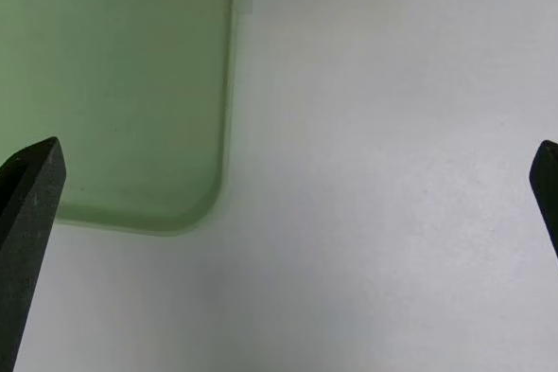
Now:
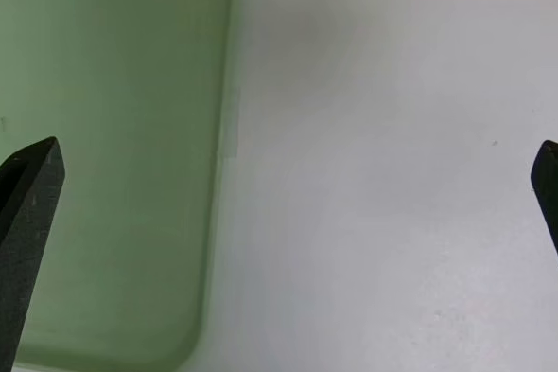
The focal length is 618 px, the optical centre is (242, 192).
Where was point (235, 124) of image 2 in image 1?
out of view
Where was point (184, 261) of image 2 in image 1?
[202, 119]
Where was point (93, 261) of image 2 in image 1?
[115, 122]
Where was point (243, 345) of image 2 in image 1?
[260, 198]
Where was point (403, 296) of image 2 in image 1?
[413, 147]
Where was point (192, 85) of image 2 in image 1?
out of view
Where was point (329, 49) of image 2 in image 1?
out of view
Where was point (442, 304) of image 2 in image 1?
[450, 153]
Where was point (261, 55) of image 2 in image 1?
out of view
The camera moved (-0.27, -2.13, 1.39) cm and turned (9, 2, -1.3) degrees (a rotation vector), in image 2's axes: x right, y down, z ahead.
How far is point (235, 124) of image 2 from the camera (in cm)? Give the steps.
Same point in image 1: out of view, so can't triangulate
Depth by eye: about 28.9 cm
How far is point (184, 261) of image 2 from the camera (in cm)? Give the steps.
Same point in image 1: (202, 119)
Lens distortion: small
Corrected for the turn = (202, 119) rotated by (-9, -2, 1.3) degrees = (181, 215)
Parallax in y = 215 - 261 = -46 px
Pixels from centre = 215 - 192 = 23 px
Depth = (focal length * move down - pixels from centre * move ahead) / parallax = (618 * (-2.13) - 23 * 1.39) / (-46) = (-1316.34 - 31.97) / (-46) = -1348.31 / (-46) = 29.3 cm
